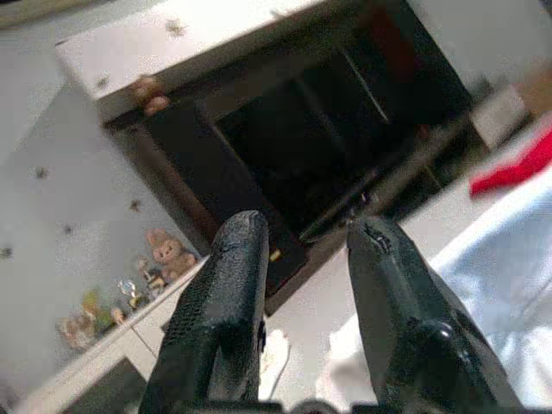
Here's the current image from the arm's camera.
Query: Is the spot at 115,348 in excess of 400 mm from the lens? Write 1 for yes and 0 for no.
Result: 1
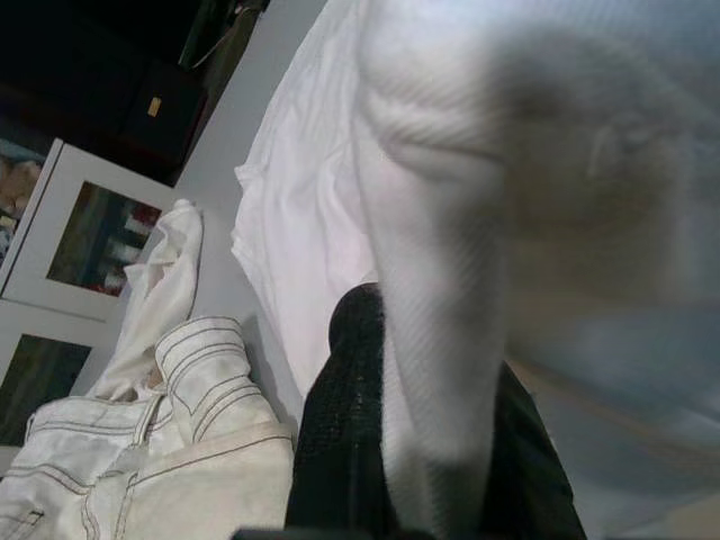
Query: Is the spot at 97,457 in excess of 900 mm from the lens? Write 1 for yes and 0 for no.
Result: 0
